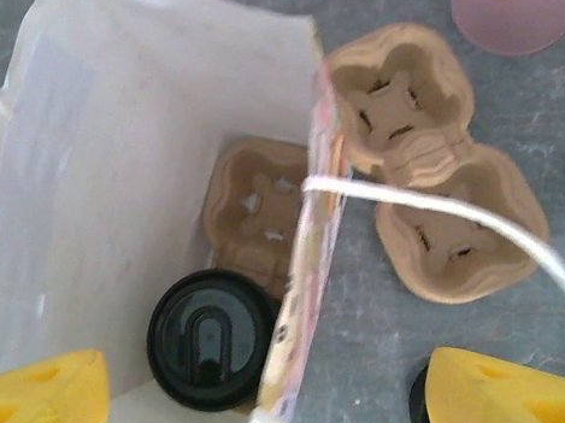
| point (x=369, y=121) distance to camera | 39.5 centimeters |
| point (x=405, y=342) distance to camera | 40.4 centimeters |
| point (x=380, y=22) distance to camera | 44.9 centimeters |
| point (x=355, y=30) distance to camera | 45.0 centimeters |
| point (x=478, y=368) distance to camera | 8.3 centimeters |
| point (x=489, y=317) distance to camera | 39.9 centimeters |
